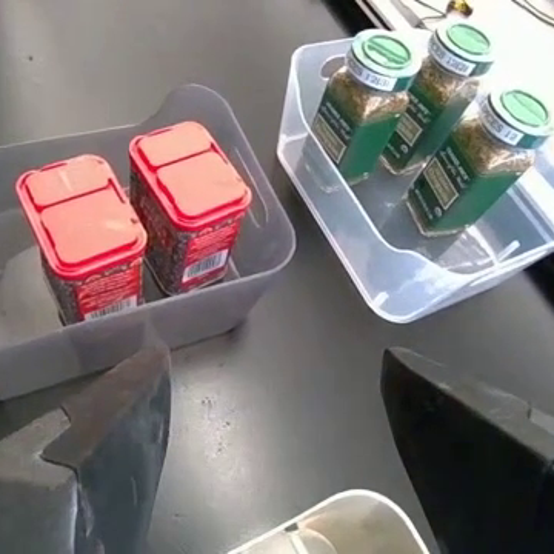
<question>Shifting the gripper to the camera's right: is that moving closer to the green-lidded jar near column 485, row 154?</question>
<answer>yes</answer>
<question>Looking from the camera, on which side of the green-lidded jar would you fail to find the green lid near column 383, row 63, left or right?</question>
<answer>right</answer>
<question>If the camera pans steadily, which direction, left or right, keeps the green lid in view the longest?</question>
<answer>right</answer>
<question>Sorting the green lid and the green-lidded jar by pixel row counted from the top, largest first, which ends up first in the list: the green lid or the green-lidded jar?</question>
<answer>the green-lidded jar</answer>
